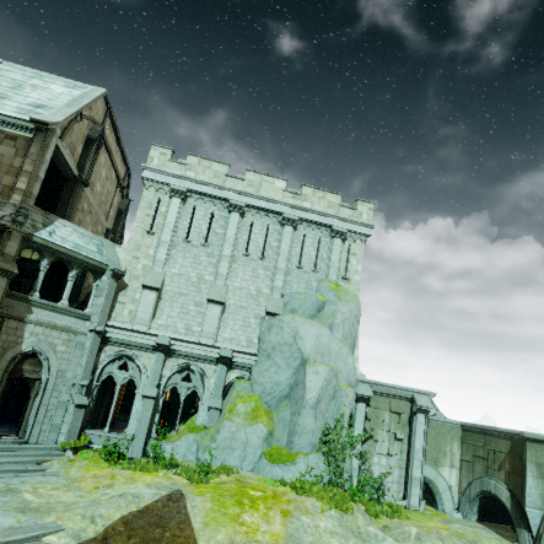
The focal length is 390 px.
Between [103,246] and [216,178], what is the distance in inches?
291

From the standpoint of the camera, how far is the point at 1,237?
54.7ft

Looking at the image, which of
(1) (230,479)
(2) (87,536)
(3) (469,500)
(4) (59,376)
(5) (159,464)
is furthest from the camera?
(3) (469,500)

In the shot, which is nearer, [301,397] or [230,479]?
[230,479]

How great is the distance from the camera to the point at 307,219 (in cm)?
2372

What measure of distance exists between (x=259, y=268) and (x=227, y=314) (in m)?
3.32

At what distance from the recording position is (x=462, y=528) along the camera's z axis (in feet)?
58.8

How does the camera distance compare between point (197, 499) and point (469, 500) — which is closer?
point (197, 499)

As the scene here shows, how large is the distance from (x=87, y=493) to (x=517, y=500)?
718 inches

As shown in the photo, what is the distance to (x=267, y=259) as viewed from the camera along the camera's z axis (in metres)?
22.8

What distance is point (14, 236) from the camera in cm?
1664

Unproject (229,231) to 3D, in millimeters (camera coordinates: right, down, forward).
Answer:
(-2442, -2272, 22542)

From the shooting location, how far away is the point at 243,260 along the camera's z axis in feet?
73.8

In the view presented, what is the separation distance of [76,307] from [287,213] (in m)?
15.1

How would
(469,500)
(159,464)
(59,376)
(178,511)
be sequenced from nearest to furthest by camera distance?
1. (178,511)
2. (159,464)
3. (59,376)
4. (469,500)

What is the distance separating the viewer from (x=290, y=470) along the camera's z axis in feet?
55.2

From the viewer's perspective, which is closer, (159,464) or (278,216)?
(159,464)

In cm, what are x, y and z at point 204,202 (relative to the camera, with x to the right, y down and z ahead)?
(-390, -401, 2296)

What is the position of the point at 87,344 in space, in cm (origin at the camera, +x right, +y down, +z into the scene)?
(-886, 351, 1883)

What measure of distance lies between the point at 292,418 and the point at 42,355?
11670 millimetres

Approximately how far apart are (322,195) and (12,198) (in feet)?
53.1

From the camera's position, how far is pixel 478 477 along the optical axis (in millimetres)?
19706

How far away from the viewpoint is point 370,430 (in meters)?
20.7
